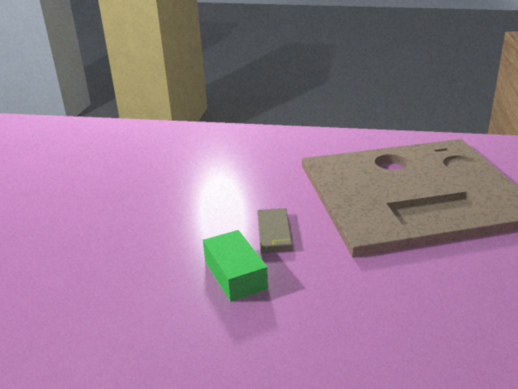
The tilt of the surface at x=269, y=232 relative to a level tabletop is 0 deg.
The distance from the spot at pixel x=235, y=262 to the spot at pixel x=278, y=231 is 68 millimeters.
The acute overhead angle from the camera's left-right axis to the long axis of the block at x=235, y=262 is 66 deg.
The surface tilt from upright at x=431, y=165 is 90 deg.
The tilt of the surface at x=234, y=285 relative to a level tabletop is 90 deg.
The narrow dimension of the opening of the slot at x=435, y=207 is 36 millimeters.
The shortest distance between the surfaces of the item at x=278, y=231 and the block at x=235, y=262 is 13 millimeters.
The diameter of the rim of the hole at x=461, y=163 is 36 millimeters.
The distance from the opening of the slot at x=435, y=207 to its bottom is 7 millimeters.
